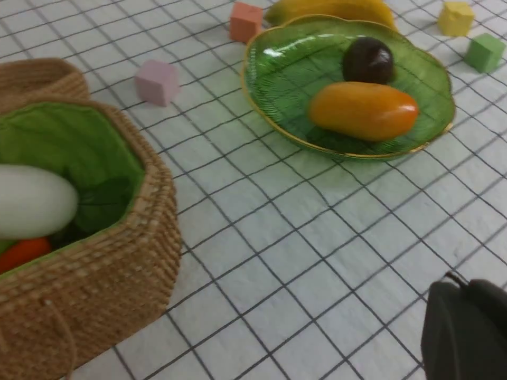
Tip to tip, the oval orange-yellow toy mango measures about 11.4 centimeters.
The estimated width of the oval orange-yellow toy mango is 6.0 centimeters.
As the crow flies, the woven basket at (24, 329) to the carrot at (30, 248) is 9.6 centimeters.
